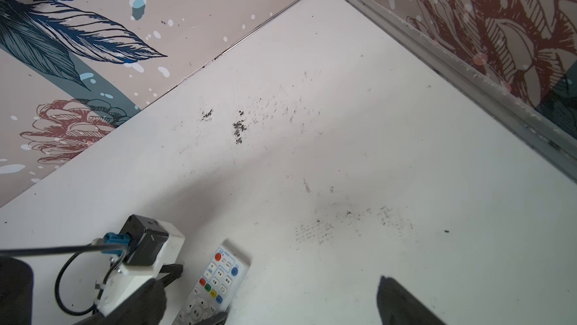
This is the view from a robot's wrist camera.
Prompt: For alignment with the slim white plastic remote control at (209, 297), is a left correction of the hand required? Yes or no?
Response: Yes.

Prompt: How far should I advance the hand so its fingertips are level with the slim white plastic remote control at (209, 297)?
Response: Around 11.5 cm.

